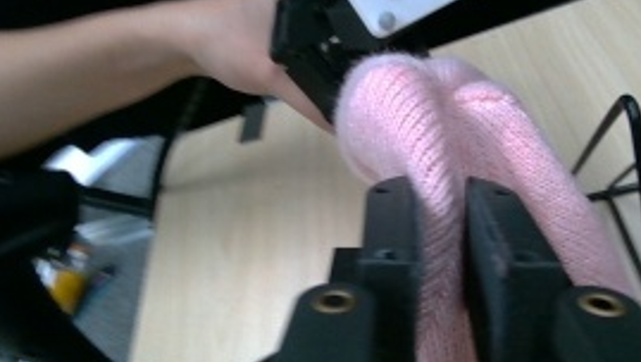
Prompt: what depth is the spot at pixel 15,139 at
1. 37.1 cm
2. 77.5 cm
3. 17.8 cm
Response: 1.

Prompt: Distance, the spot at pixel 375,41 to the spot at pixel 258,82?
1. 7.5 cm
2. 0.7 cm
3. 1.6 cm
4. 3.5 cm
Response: 1.

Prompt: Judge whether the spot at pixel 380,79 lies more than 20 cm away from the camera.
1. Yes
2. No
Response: 2.

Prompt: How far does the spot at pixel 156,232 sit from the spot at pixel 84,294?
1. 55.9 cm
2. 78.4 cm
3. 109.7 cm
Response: 3.

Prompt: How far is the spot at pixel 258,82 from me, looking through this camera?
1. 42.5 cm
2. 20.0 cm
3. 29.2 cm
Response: 3.

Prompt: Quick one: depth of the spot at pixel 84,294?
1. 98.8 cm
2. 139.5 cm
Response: 2.

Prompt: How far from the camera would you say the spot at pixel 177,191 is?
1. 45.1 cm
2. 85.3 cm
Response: 1.

